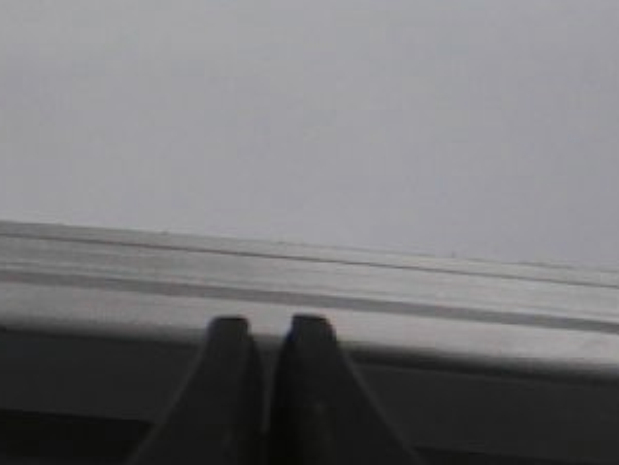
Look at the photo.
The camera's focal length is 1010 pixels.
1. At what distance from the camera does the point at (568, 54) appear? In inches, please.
7.8 inches.
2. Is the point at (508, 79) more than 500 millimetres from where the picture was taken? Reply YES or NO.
NO.
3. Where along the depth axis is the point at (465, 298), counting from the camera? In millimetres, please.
187 millimetres.
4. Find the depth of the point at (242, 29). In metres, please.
0.198 metres.
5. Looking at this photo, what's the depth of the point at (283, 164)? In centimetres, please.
19.7 centimetres.
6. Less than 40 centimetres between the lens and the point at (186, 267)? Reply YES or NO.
YES.
